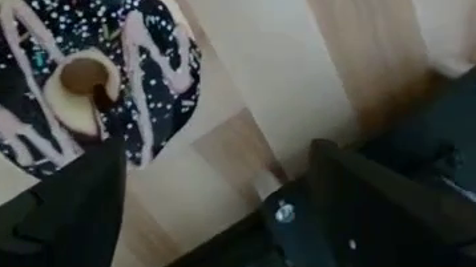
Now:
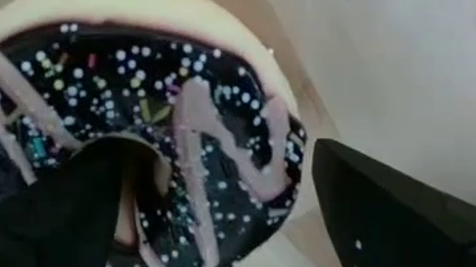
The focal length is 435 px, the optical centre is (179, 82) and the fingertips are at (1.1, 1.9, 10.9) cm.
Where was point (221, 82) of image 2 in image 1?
[149, 13]
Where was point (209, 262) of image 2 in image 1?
[147, 142]
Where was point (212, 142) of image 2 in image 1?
[145, 52]
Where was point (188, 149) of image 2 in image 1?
[131, 57]
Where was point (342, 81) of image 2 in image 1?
[224, 34]
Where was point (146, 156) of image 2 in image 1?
[100, 76]
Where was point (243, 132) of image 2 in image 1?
[163, 45]
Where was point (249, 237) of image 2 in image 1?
[171, 122]
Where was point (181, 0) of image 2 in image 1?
out of view
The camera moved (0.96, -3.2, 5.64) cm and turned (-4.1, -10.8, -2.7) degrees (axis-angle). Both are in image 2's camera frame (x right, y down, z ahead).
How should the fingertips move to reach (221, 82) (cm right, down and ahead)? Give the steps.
In image 1: (149, 13)
Lens distortion: small
With the camera's turn undone = (149, 13) rotated by (4.1, 10.8, 2.7) degrees = (236, -19)
Parallax in y = -19 - 82 = -101 px
Pixels from centre = -19 - 82 = -101 px
Depth = (focal length * move down - pixels from centre * move ahead) / parallax = (435 * (-3.2) - (-101) * 5.64) / (-101) = (-1392 - (-569.64)) / (-101) = -822.36 / (-101) = 8.1 cm
Right of the camera = (x - centre x) * depth / focal length = (221 - 179) * 8.1 / 435 = 0.8 cm
Down from the camera = (y - centre y) * depth / focal length = (82 - 82) * 8.1 / 435 = 0.0 cm
From the fingertips = (right, down, depth) - fingertips = (0.8, 0.0, 8.1) - (1.1, 1.9, 10.9) = (-0.3, -1.9, -2.8) cm
If I closed now, would that point be between the fingertips? no
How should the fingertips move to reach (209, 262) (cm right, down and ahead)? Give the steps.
In image 1: (147, 142)
Lens distortion: small
With the camera's turn undone = (147, 142) rotated by (4.1, 10.8, 2.7) degrees = (227, 111)
Parallax in y = 111 - 262 = -151 px
Pixels from centre = 111 - 82 = 29 px
Depth = (focal length * move down - pixels from centre * move ahead) / parallax = (435 * (-3.2) - 29 * 5.64) / (-151) = (-1392 - 163.56) / (-151) = -1555.56 / (-151) = 10.3 cm
Right of the camera = (x - centre x) * depth / focal length = (209 - 179) * 10.3 / 435 = 0.7 cm
Down from the camera = (y - centre y) * depth / focal length = (262 - 82) * 10.3 / 435 = 4.3 cm
From the fingertips = (right, down, depth) - fingertips = (0.7, 4.3, 10.3) - (1.1, 1.9, 10.9) = (-0.4, 2.4, -0.6) cm
If I closed now, would that point be between the fingertips? no
